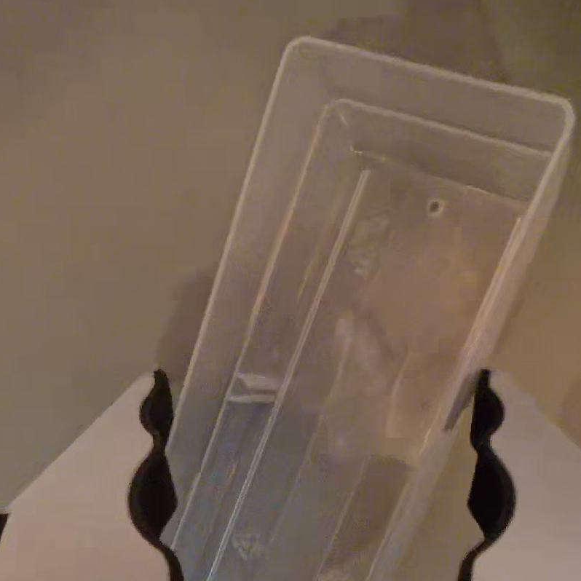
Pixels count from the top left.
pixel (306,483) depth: 6 inches.
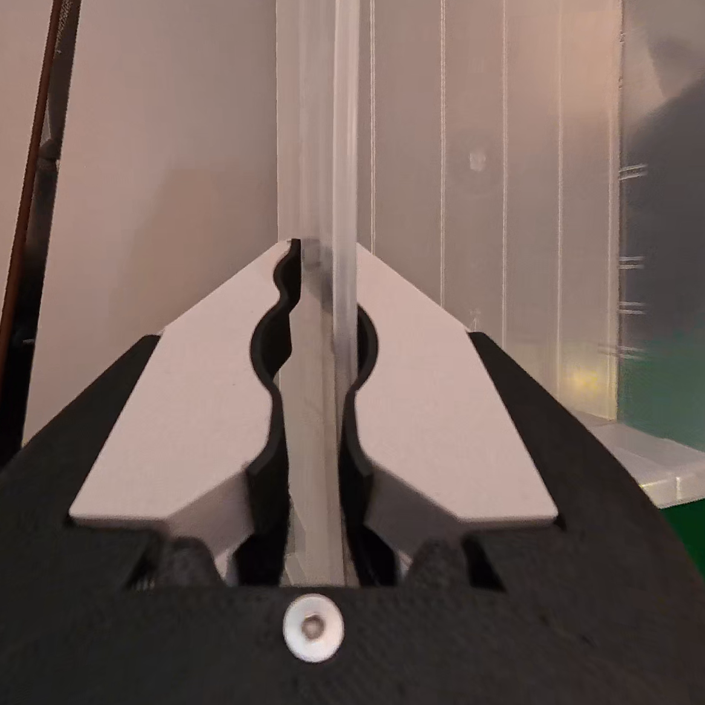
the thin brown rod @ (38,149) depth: 9 inches.
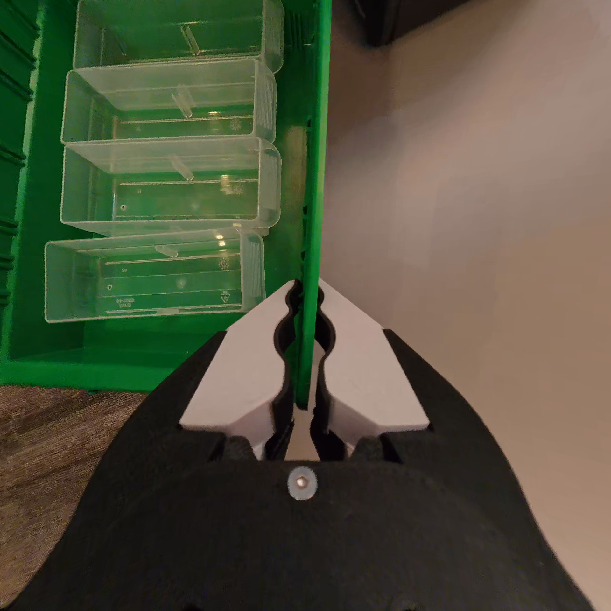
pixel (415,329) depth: 8 inches.
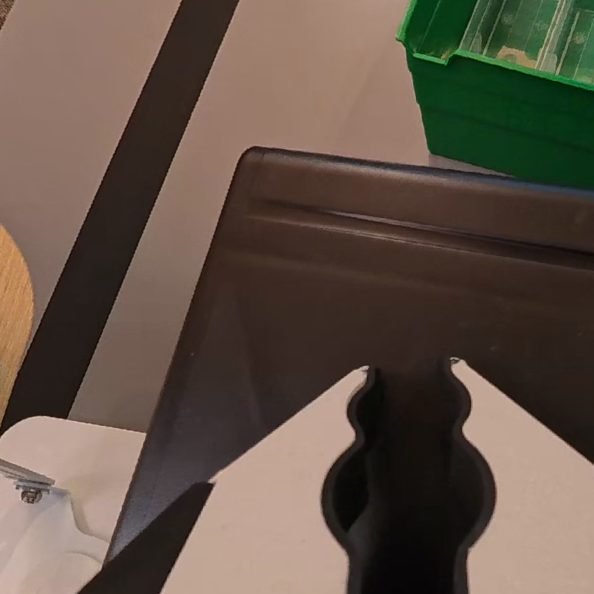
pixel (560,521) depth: 3 inches.
